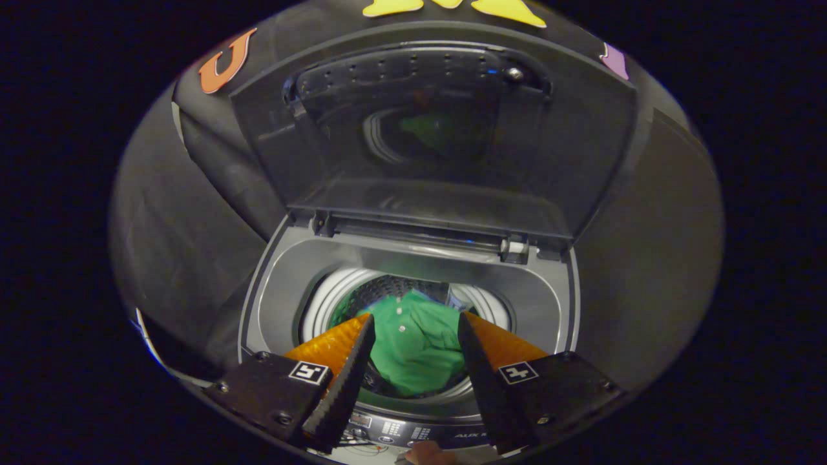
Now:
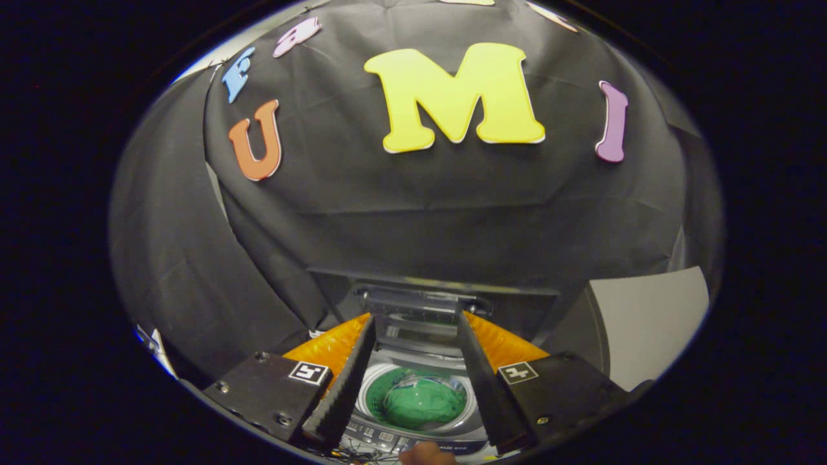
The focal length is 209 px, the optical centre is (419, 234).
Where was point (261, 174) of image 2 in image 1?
[221, 83]
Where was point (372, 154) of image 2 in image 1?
[343, 22]
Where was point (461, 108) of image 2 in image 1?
out of view
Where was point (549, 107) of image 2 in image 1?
out of view
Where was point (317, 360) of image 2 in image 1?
on the gripper
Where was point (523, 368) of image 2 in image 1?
on the gripper
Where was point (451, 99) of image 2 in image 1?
out of view
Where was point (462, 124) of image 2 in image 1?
out of view
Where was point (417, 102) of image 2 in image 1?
out of view
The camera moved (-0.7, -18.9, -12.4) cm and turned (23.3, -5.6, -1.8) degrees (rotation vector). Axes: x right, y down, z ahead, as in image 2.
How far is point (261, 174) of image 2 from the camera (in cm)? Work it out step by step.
Same point in image 1: (221, 83)
Lens distortion: too large to triangulate
Estimated depth: about 51.3 cm
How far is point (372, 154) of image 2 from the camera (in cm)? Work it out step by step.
Same point in image 1: (343, 22)
Lens distortion: too large to triangulate
Estimated depth: about 45.7 cm
